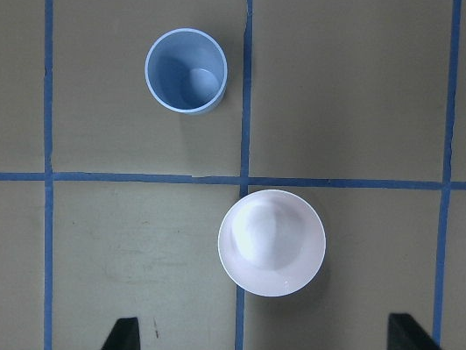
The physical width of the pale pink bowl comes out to 4.8in.
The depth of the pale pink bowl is 19.0in.
